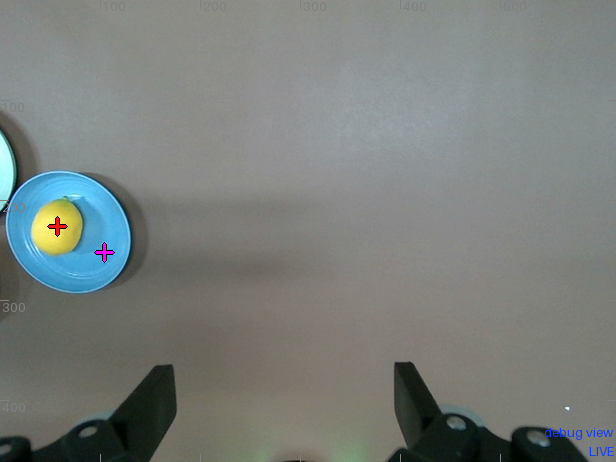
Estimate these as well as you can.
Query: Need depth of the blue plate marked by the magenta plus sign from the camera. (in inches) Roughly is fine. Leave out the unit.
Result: 24
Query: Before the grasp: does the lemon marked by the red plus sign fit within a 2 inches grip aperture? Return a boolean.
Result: False
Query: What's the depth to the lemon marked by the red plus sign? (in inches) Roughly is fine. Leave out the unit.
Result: 21
